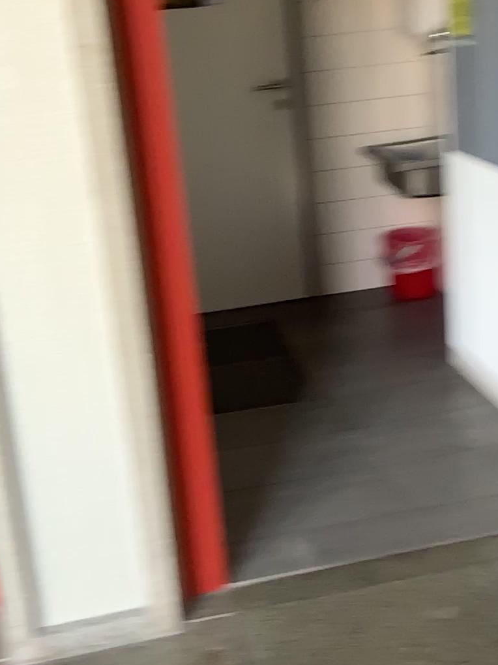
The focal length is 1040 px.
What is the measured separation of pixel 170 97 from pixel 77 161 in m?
2.28

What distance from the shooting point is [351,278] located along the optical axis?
4947mm

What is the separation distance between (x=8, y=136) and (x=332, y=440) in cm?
167

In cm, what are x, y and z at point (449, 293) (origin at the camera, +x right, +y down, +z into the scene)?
(80, -15, 410)

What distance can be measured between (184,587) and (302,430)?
104 cm

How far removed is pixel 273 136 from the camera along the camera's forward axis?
15.4 feet

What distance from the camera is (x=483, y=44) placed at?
11.1 feet

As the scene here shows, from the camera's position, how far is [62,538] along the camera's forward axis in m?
2.46

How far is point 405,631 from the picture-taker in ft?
7.98

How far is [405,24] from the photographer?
15.1 ft

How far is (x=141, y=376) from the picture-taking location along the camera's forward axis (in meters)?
2.35

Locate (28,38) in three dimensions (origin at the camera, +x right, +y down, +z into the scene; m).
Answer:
(-0.45, -0.59, 2.11)

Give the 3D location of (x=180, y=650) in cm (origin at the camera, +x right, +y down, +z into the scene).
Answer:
(-16, 74, 246)

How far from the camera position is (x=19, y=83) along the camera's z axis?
7.00 feet

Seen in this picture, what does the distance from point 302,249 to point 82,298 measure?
2683 millimetres

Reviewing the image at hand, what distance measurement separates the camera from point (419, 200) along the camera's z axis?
4813mm
